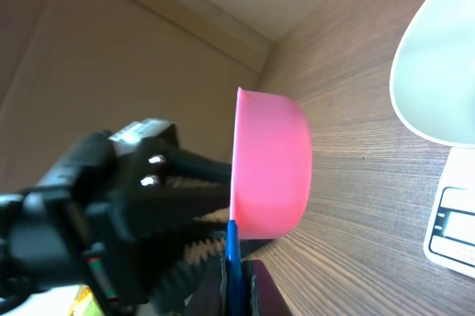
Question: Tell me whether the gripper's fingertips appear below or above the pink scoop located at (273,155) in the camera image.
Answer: below

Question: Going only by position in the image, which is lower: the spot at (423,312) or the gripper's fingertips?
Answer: the spot at (423,312)

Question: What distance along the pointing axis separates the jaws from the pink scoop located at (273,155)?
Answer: 1.2 in

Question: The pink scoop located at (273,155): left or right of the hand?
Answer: right

